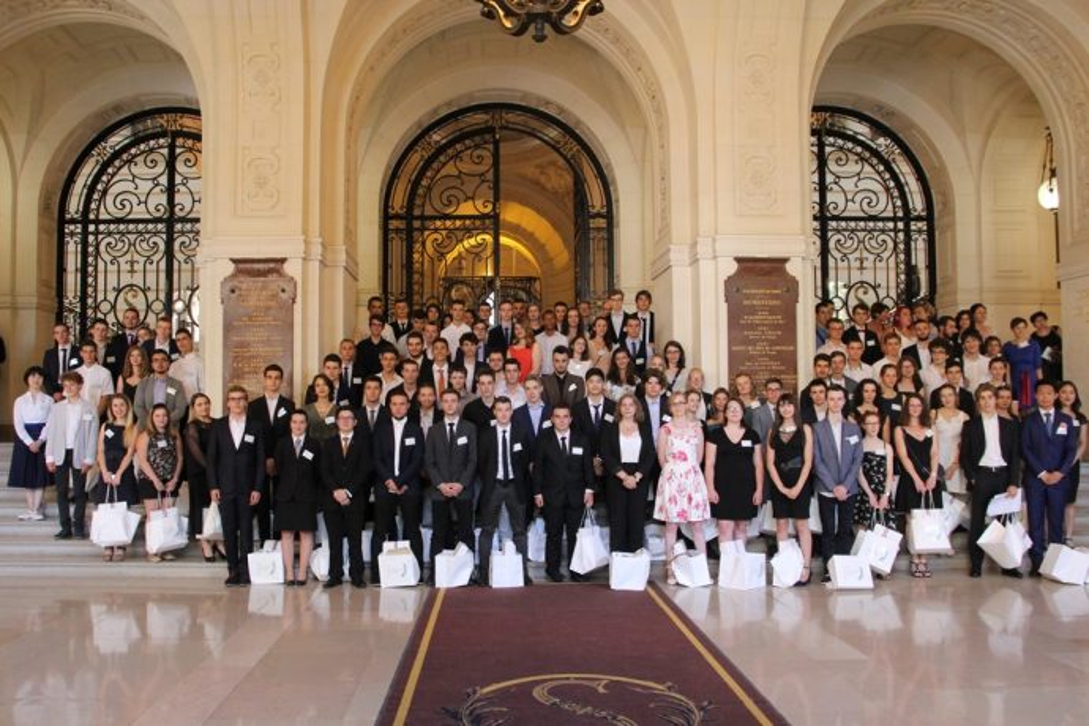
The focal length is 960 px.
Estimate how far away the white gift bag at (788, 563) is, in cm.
702.7
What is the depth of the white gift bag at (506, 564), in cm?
714.5
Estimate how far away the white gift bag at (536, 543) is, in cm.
775.4
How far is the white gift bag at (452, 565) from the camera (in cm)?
709.4
